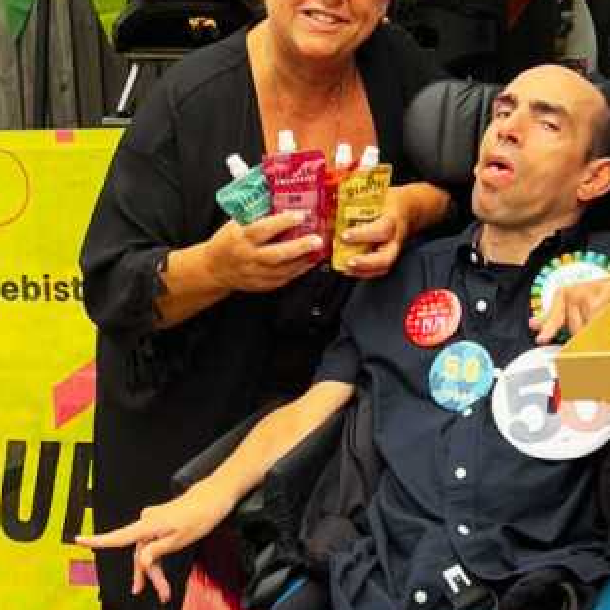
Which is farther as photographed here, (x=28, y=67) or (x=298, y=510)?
(x=28, y=67)

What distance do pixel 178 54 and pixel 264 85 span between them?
3.08 m

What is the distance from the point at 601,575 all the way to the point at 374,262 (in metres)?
0.66

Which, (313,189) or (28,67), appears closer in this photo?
(313,189)

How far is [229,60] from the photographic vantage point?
9.31 feet

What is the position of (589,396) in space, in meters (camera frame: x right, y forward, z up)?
(0.33, 1.81, -0.11)

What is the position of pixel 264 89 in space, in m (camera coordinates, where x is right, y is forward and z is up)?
(-0.07, 2.82, 0.38)

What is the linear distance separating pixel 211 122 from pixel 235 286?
34 cm

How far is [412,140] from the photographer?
8.99 feet

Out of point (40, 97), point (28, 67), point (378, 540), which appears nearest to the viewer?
point (378, 540)

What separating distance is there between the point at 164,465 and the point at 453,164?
29.5 inches

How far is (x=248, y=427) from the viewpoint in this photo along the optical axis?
2.63m

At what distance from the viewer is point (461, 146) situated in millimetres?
2692

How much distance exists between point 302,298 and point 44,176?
2.87 feet

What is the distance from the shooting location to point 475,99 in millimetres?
2689

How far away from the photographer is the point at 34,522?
3.54m

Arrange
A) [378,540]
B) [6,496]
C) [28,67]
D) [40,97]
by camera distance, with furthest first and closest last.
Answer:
[28,67] → [40,97] → [6,496] → [378,540]

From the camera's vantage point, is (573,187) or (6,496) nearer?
(573,187)

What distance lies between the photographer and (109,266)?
276 centimetres

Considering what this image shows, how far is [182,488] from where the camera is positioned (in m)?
2.60

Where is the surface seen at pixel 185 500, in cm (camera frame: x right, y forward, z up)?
(-19, 251, -31)

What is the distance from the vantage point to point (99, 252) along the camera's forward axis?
2768 mm

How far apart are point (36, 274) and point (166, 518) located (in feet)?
3.64
